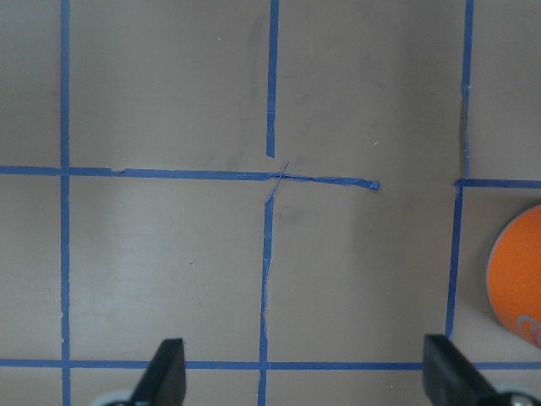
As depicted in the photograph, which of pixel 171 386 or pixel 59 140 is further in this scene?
pixel 59 140

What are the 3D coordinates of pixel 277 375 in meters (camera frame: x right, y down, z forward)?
(0.008, 0.215, 0.495)

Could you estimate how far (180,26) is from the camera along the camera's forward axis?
46.2 centimetres

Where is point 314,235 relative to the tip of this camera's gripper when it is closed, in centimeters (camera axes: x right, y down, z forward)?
(4.1, -1.9, 32.6)

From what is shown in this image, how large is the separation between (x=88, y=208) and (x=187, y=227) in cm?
12.0

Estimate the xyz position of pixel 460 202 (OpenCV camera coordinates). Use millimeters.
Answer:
(237, -2, 492)

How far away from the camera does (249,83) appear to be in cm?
47.0

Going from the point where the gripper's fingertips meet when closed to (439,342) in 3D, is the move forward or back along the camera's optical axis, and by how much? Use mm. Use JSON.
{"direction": "back", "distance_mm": 24}

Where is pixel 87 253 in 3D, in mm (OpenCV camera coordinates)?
(-223, 59, 474)

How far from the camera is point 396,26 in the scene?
1.556 ft

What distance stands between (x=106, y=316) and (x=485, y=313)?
478mm

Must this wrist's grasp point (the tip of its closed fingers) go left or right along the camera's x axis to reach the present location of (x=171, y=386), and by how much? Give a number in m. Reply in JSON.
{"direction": "left", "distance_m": 0.045}

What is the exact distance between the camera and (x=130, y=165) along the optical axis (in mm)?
470

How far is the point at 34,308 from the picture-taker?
476 millimetres

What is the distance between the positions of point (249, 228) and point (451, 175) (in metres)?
0.26

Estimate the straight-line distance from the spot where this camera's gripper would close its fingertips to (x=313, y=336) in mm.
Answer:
353

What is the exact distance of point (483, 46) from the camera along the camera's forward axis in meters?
0.48

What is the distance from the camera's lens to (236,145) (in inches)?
18.68

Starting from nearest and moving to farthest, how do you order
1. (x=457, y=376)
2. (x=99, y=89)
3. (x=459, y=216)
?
(x=457, y=376), (x=99, y=89), (x=459, y=216)

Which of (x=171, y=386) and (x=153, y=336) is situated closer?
(x=171, y=386)

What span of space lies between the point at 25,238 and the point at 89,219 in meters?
0.08

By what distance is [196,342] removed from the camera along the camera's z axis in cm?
48.7

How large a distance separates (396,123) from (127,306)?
15.73 inches

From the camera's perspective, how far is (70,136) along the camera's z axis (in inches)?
18.28

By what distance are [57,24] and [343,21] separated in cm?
33.6

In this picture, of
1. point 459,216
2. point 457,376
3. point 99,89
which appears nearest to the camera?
point 457,376

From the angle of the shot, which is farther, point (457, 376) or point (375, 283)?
point (375, 283)
